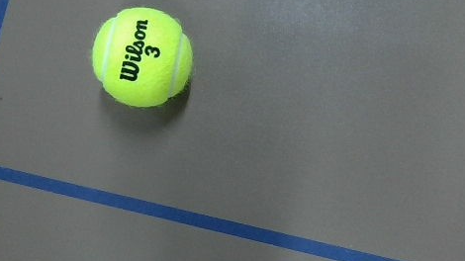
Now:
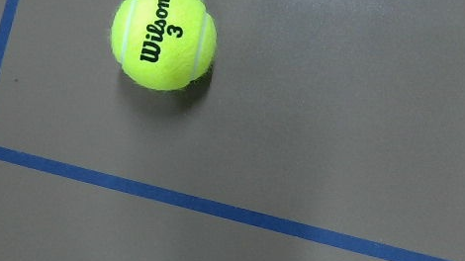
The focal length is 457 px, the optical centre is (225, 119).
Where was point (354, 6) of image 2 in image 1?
[322, 26]
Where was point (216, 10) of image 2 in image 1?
[192, 30]
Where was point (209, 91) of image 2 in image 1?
[186, 107]
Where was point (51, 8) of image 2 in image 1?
[35, 29]
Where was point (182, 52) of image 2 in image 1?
[159, 71]
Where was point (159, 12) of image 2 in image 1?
[138, 34]
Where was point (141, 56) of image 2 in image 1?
[121, 75]
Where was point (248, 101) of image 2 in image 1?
[224, 116]
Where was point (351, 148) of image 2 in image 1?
[321, 159]
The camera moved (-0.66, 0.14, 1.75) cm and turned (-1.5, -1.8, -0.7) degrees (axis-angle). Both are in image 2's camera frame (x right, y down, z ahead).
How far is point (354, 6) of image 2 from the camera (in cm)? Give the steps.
Same point in image 1: (322, 26)
Lens distortion: small
Corrected for the turn = (322, 26) rotated by (1.5, 1.8, 0.7) degrees = (339, 14)
Disparity in x = 339 - 354 = -15 px
Pixels from centre = 339 - 225 = 114 px
Depth = (focal length * move right - pixels from centre * move ahead) / disparity = (457 * (-0.66) - 114 * 1.75) / (-15) = (-301.62 - 199.5) / (-15) = -501.12 / (-15) = 33.4 cm
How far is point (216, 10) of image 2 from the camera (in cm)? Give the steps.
Same point in image 1: (192, 30)
Lens distortion: small
Corrected for the turn = (192, 30) rotated by (1.5, 1.8, 0.7) degrees = (207, 17)
Disparity in x = 207 - 216 = -9 px, too small to triangulate
Depth by eye: about 33.8 cm
